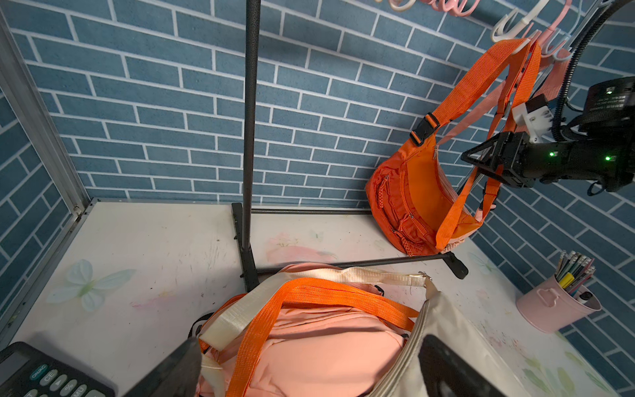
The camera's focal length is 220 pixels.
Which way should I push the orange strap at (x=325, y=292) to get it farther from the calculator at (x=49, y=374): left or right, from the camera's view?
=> Right.
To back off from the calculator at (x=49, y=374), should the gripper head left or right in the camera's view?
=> Right.
